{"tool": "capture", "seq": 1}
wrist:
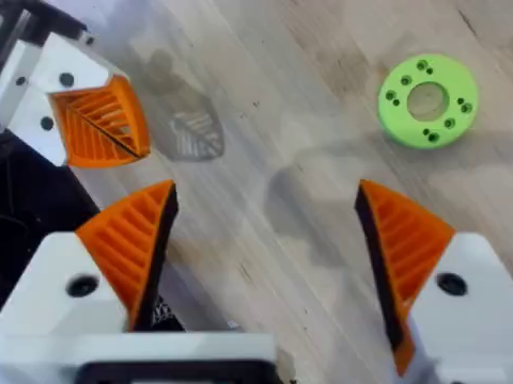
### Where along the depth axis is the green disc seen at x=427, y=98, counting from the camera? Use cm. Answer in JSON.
{"answer_cm": 39.0}

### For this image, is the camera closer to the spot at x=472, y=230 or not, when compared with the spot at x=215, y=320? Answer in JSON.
{"answer": true}

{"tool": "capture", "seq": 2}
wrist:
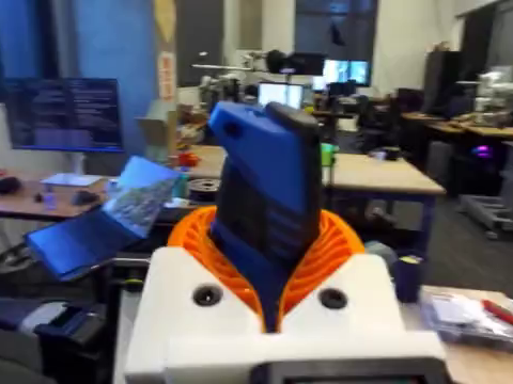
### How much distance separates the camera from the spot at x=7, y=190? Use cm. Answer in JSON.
{"answer_cm": 182.2}

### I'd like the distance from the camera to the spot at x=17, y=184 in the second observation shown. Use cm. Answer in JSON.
{"answer_cm": 185.5}

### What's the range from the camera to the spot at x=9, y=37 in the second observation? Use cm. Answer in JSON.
{"answer_cm": 273.7}

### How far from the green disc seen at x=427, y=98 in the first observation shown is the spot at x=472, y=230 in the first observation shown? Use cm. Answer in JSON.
{"answer_cm": 14.3}

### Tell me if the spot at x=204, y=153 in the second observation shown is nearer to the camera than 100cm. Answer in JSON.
{"answer": false}

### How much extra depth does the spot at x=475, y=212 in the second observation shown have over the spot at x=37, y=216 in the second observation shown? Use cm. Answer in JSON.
{"answer_cm": 234.7}

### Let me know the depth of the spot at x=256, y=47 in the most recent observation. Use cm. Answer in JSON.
{"answer_cm": 671.7}

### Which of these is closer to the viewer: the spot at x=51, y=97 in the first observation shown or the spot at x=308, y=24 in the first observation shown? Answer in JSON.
{"answer": "spot at x=51, y=97 in the first observation shown"}

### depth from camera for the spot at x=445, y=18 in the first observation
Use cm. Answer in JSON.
{"answer_cm": 38.1}

